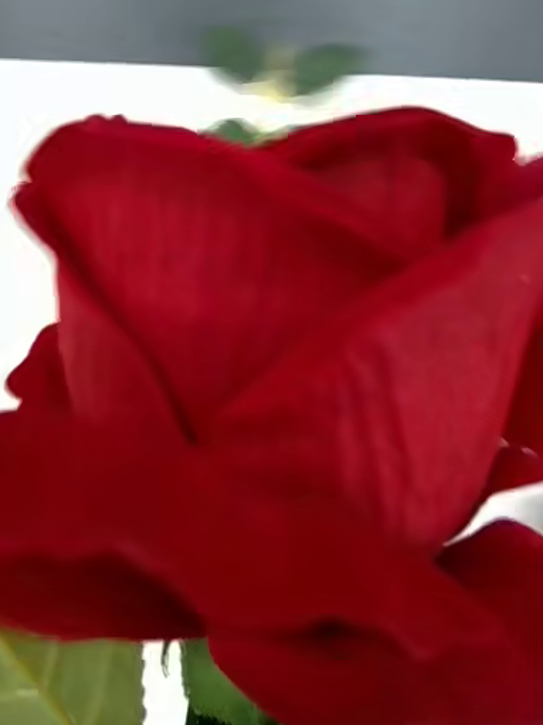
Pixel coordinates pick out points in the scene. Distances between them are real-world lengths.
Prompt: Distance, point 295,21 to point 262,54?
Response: It comes to 3.0 centimeters.

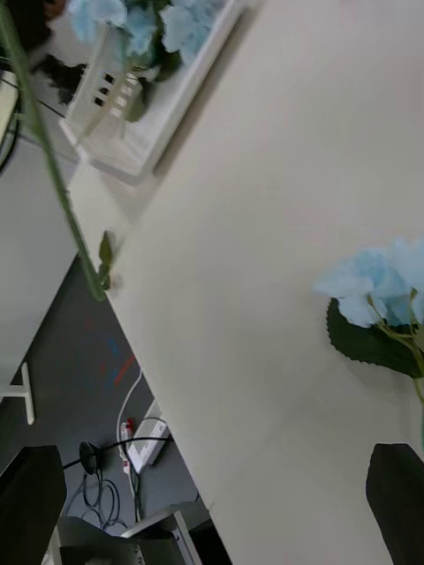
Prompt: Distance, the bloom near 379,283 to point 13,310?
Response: It comes to 299.9 centimeters.

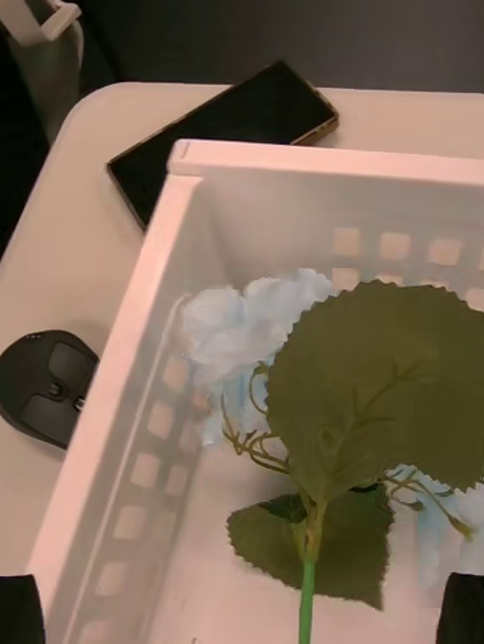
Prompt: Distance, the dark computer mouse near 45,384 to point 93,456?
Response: It comes to 12.6 centimeters.

